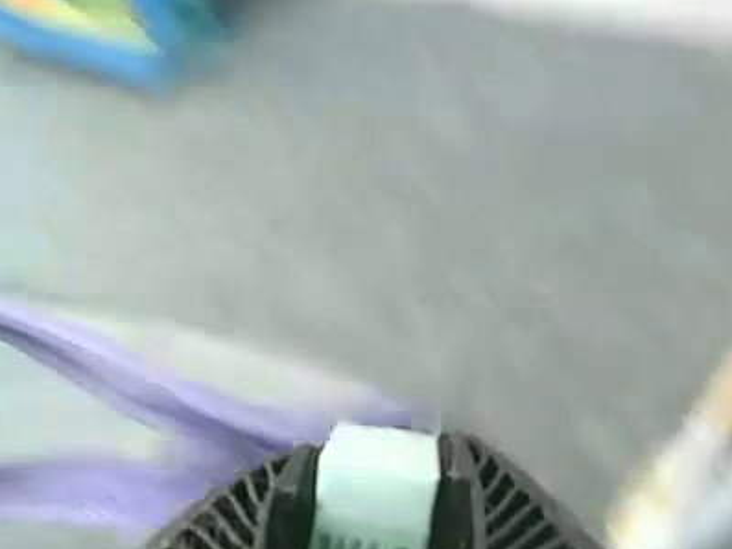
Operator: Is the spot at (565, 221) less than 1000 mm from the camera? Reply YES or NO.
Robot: YES
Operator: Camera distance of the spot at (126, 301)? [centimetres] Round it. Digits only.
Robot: 44
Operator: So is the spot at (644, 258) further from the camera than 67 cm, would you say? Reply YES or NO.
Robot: NO
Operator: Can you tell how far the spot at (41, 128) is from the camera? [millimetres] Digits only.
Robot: 563
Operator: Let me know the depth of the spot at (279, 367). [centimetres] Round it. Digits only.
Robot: 39
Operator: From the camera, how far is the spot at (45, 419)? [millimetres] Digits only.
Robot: 396
